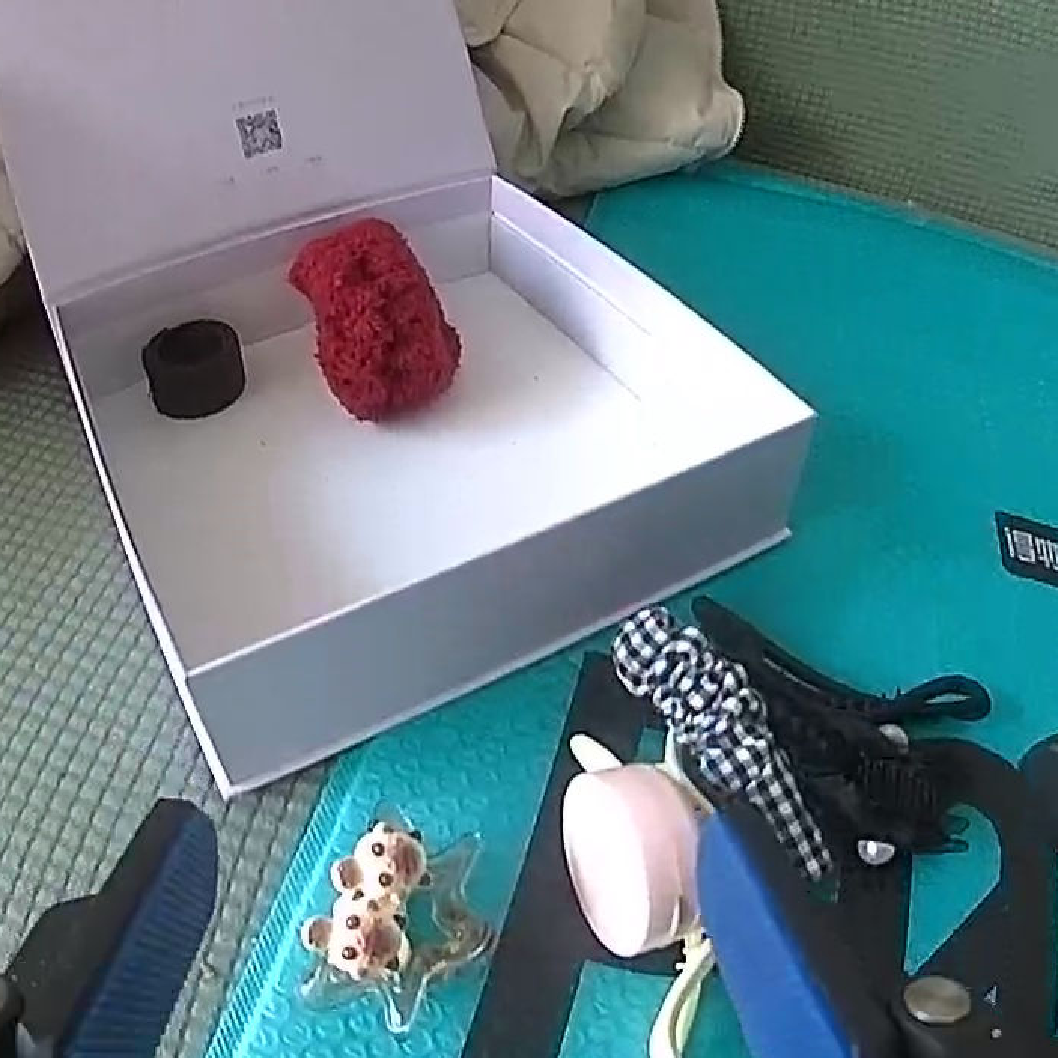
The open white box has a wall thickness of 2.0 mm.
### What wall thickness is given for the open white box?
The wall thickness given for the open white box is 2.0 mm.

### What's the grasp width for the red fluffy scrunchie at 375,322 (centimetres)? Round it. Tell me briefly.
The red fluffy scrunchie at 375,322 is roughly 5 centimetres across.

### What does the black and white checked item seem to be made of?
It seems to be made of gathered fabric.

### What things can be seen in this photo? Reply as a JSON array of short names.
["open white box", "red fluffy item", "black ring-shaped item", "black and white checked fabric hair accessory", "pale pink rounded item", "clear star-shaped item with small animal faces", "black hair accessories", "teal mat", "beige fabric", "blue and black gripper jaws"]

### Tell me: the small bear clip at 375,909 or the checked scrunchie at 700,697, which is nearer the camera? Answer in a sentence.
Between the small bear clip at 375,909 and the checked scrunchie at 700,697, the one closer to the camera is the small bear clip.

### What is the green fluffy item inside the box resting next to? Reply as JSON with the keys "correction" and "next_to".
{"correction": "The fluffy item in the box is red, not green.", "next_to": "a black ring-shaped item"}

